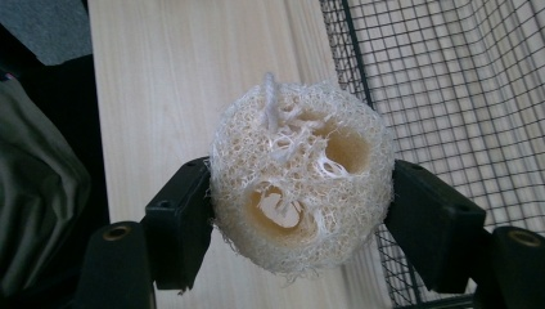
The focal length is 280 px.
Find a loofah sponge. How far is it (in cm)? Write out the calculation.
Location: (301, 156)
Opposite edges: (287, 274), (314, 85)
Size in the image = √((314 - 287)² + (274 - 85)²) = 191 px
Actual size ≈ 5.0 cm
Depth = focal length × actual size / size in the image = 280 × 5.0 / 191 = 7.3 cm
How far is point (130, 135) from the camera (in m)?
0.279
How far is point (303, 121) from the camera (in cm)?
7.2
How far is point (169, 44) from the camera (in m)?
0.293
